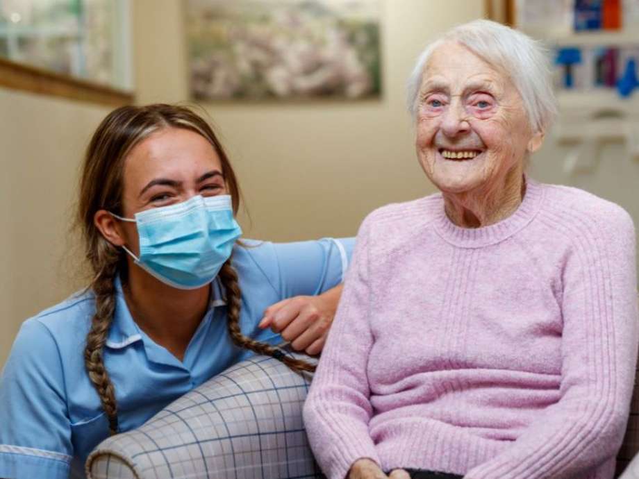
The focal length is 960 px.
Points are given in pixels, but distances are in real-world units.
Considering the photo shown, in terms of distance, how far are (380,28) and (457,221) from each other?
394cm

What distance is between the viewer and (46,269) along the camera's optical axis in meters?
3.66

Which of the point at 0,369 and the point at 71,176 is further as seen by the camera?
the point at 71,176

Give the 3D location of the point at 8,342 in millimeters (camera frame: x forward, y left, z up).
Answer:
(3287, 1063, -353)

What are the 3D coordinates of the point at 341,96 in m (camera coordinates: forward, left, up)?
(5.71, -0.13, 0.85)

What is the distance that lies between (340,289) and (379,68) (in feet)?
11.9

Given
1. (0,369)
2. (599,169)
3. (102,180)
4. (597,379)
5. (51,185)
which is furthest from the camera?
(599,169)

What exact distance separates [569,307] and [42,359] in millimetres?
1012

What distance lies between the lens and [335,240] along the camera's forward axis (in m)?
2.42

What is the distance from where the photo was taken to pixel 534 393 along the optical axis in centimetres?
174

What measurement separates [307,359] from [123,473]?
548mm

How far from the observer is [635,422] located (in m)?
1.82

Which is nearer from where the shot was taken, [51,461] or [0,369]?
[51,461]

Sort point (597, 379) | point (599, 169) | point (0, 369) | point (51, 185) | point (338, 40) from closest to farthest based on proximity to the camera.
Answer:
1. point (597, 379)
2. point (0, 369)
3. point (51, 185)
4. point (599, 169)
5. point (338, 40)

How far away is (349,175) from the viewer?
5777mm

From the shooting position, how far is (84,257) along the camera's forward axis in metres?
2.19

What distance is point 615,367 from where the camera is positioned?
1635mm

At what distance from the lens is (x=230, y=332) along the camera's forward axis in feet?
6.93

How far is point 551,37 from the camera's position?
4.75 meters

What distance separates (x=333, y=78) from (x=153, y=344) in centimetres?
389

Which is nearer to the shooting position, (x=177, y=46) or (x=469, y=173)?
(x=469, y=173)

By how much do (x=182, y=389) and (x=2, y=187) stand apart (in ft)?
4.99

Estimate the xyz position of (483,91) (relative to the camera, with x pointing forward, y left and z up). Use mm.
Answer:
(1853, -317, 284)
